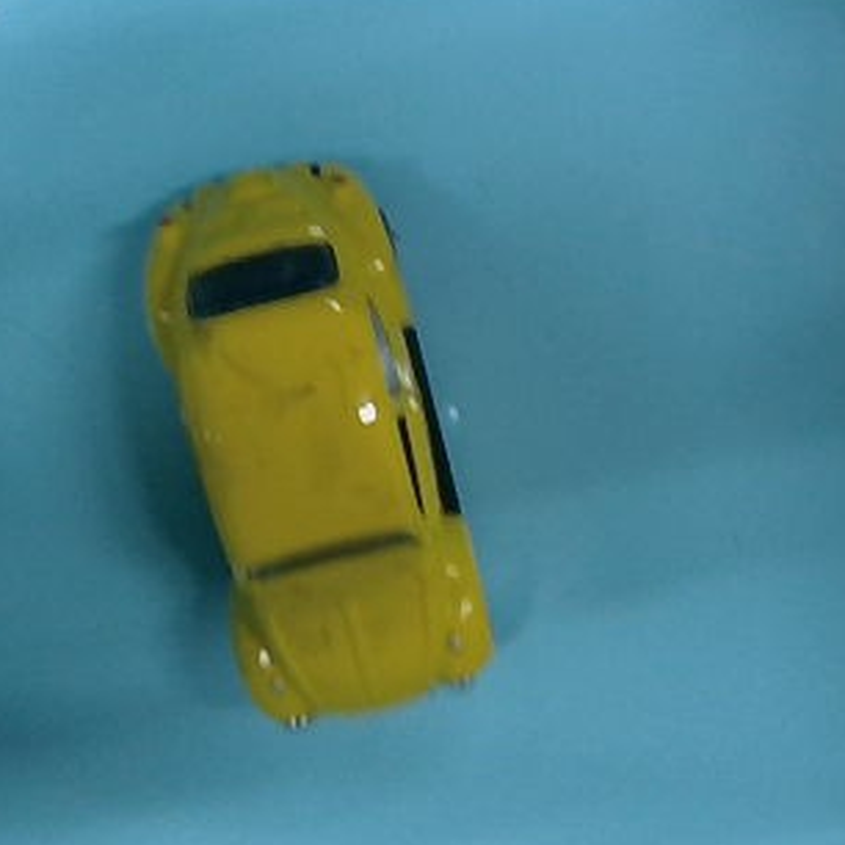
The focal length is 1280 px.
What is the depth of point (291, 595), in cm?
22.7
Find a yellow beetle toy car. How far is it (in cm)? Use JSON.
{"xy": [283, 327], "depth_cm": 22.0}
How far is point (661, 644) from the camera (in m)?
0.25
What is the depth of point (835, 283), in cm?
25.0
